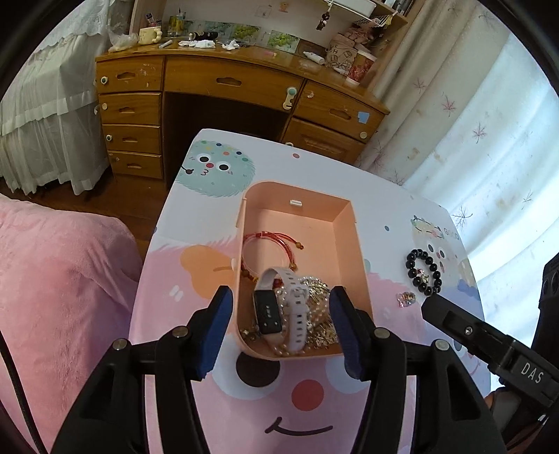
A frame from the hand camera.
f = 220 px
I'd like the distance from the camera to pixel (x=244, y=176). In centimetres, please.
Around 29.1 cm.
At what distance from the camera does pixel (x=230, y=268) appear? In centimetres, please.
Pixel (x=230, y=268) sits about 21.6 cm away.
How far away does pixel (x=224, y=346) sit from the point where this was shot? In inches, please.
The camera is 6.8 in from pixel (x=224, y=346).
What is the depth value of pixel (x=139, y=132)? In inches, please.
Somewhere near 27.6 in.
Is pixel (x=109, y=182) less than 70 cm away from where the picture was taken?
nope
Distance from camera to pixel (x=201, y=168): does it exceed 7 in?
yep
